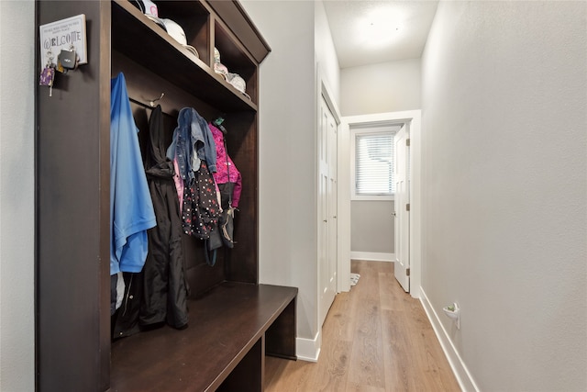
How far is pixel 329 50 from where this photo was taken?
247 cm

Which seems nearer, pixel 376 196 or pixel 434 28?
pixel 434 28

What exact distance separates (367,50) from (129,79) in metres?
2.51

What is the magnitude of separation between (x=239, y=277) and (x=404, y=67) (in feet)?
9.42

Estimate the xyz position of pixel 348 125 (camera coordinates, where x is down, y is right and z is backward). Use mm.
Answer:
(-830, 652, -3111)

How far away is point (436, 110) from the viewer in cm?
221

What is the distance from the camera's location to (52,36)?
32.2 inches

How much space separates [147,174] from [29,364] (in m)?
0.74

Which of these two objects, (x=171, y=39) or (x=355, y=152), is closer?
(x=171, y=39)

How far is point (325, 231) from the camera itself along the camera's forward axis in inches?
92.2

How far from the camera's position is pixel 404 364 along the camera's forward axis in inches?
68.2

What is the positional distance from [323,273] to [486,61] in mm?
1746

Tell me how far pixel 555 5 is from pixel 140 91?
1568 mm

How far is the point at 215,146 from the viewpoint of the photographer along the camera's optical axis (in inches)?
62.8

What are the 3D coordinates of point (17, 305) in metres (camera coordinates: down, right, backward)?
(0.33, -0.85, -0.81)

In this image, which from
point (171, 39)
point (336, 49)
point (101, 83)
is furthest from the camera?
point (336, 49)

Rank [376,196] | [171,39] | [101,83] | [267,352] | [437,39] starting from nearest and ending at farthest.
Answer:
[101,83], [171,39], [267,352], [437,39], [376,196]

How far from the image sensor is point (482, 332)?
1281mm

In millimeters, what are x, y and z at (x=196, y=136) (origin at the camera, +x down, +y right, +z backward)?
(-306, -497, -1359)

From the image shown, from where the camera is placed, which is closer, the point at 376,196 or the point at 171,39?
the point at 171,39

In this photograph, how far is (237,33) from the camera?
1546 mm

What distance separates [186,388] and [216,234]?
0.85 metres

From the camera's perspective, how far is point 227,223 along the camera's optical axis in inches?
66.1
